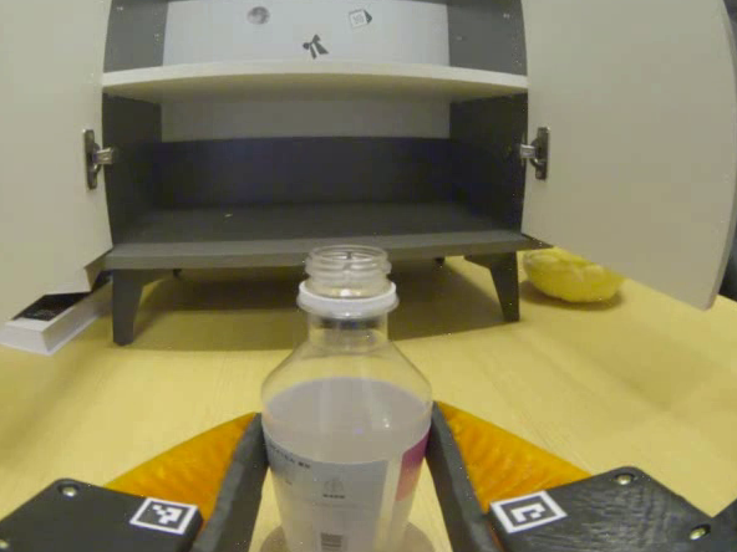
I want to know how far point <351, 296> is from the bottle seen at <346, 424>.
Around 4.5 cm.

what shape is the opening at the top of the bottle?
The bottle's opening is round.

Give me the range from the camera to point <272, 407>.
Around 12.4 cm.

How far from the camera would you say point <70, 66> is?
Around 22.1 cm.

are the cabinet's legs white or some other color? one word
Dark

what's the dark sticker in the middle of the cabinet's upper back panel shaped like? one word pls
Bow

